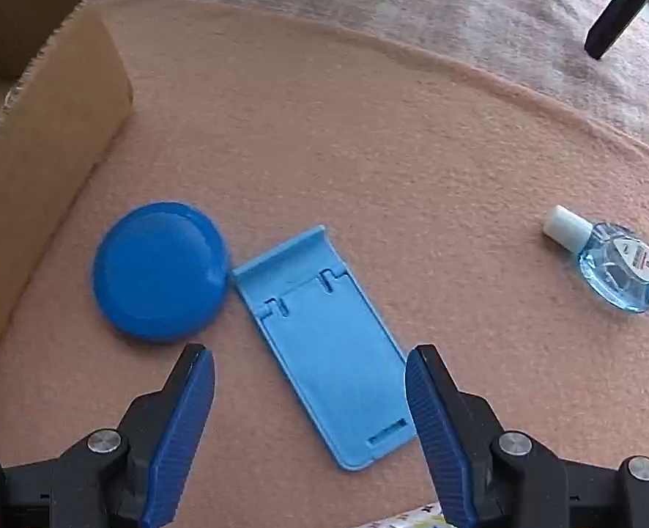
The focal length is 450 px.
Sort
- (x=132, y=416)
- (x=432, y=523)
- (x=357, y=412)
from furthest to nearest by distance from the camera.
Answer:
1. (x=357, y=412)
2. (x=432, y=523)
3. (x=132, y=416)

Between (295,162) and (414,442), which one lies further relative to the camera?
(295,162)

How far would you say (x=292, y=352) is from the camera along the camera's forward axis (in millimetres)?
148

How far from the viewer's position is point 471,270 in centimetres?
16.1

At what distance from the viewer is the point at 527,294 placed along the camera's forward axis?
0.158 meters

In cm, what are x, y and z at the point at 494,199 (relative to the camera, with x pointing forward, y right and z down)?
(17.2, 6.8, -2.5)

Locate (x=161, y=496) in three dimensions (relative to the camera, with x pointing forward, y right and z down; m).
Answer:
(0.069, -0.028, 0.042)

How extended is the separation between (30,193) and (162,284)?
0.060 metres

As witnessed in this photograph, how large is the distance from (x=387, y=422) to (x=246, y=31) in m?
0.190

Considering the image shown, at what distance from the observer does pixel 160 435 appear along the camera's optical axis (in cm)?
7.8

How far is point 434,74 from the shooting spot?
0.639 feet

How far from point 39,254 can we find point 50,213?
17mm

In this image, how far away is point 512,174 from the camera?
17.6 centimetres

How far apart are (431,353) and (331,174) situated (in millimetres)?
90

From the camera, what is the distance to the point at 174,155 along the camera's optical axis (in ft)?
0.582

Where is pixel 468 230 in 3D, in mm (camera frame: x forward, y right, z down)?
(167, 55, -12)

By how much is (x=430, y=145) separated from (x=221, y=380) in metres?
0.123

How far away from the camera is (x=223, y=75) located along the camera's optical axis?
19.4 cm

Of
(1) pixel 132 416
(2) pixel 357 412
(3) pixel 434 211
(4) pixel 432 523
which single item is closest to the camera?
(1) pixel 132 416

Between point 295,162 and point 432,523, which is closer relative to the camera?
point 432,523

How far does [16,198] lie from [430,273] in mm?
149

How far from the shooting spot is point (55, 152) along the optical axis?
14.1 cm

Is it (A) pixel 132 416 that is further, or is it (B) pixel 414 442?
(B) pixel 414 442
